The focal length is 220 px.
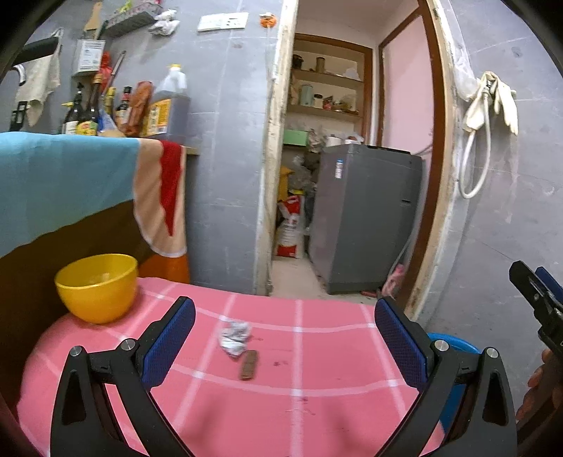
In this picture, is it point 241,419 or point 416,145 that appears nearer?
point 241,419

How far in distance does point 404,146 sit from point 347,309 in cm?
136.8

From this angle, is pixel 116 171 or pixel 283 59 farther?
pixel 283 59

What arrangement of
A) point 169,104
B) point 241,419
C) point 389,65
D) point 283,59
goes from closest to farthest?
point 241,419
point 169,104
point 283,59
point 389,65

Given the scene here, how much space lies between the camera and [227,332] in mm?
234

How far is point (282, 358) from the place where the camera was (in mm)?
226

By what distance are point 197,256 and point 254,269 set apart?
0.202 meters

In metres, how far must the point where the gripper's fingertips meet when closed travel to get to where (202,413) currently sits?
0.147

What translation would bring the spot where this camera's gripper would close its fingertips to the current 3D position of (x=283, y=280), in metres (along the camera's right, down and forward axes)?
(0.006, 0.242, 1.203)

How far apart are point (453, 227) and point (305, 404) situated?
88.6 cm

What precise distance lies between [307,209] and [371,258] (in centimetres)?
66.5

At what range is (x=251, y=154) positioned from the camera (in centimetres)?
60.7

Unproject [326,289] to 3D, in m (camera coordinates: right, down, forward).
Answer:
(0.258, 0.310, 1.219)

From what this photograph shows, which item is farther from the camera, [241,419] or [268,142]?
[268,142]

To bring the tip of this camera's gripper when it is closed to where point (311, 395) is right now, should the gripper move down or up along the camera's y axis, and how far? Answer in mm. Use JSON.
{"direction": "down", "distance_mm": 126}

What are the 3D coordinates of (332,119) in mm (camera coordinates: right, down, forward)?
(462, -1075, 1741)

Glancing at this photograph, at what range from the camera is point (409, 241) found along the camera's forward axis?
1093 millimetres

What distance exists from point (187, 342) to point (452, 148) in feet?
3.248

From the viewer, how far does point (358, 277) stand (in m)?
1.176

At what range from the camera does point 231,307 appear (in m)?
0.302

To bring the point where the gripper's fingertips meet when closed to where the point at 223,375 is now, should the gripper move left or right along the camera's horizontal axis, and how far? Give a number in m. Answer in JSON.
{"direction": "left", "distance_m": 0.062}

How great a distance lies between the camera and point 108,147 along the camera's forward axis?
211 mm

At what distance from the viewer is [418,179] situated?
3.319ft

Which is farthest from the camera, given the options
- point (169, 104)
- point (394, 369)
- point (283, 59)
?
point (283, 59)

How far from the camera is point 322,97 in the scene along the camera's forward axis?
1657 mm

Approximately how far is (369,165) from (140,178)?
98.1 centimetres

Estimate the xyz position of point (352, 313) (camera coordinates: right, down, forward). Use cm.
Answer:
(10.5, 11.6, 30.0)
